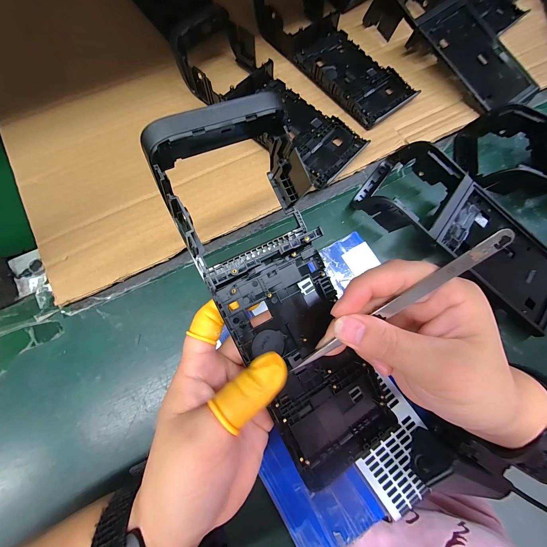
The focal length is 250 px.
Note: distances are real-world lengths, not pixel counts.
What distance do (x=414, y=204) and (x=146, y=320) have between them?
29.7 centimetres

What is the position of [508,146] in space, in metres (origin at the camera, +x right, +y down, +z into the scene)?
(0.274, -0.149, 0.295)

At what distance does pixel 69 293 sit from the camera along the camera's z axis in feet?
0.74

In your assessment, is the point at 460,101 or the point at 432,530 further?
the point at 460,101

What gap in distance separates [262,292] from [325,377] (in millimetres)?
70

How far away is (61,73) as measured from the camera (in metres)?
0.30

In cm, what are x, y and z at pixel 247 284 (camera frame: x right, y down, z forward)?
(-1.6, 0.7, 15.8)

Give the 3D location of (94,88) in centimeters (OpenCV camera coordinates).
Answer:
(-21.0, -21.8, 29.8)

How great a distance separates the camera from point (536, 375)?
16.2 centimetres

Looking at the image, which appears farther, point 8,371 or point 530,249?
point 530,249

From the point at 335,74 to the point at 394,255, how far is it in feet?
0.73

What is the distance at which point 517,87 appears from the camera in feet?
0.93

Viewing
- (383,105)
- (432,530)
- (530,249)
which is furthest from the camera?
(383,105)

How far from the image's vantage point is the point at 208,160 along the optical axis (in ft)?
0.88

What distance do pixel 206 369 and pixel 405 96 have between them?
13.68 inches

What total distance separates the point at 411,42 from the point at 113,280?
16.51 inches

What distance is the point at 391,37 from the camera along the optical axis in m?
0.32

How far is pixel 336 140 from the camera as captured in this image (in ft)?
0.89

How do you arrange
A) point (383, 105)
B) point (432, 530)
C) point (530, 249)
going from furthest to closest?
point (383, 105) → point (530, 249) → point (432, 530)

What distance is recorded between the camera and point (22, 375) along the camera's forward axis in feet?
0.72

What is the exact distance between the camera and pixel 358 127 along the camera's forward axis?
0.927 feet

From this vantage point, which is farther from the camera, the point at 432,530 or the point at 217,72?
the point at 217,72

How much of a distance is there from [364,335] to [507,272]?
0.21m
